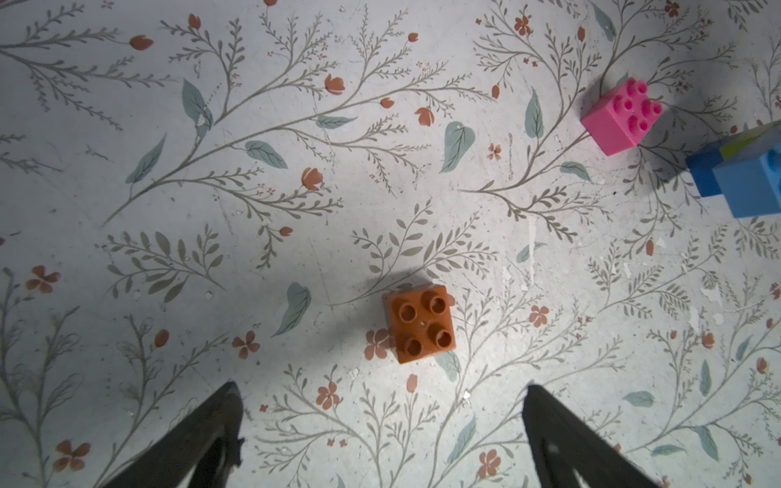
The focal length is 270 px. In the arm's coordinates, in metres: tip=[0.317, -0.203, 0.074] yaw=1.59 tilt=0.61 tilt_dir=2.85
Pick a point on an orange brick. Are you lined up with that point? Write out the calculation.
Orange brick: at (420, 323)
Spot straight below the gripper: (369, 353)
Gap right in the picture ~ 0.023 m
Gap up in the picture ~ 0.018 m
Picture right, in the arm's axes = (cos(yaw), sin(yaw)) = (cos(1.59), sin(1.59)) = (-0.019, 1.000)
Picture up, in the arm's axes = (-sin(yaw), cos(yaw)) = (-1.000, -0.019)
Move = gap right * picture right + gap up * picture up = 0.023 * (-0.019, 1.000) + 0.018 * (-1.000, -0.019) = (-0.018, 0.023) m
New position = tip + move = (0.317, -0.203) + (-0.018, 0.023) = (0.299, -0.180) m
Distance to move = sqrt((-0.018)**2 + 0.023**2) = 0.029 m
Lined up (within 0.02 m)? 0.029 >= 0.02, so no
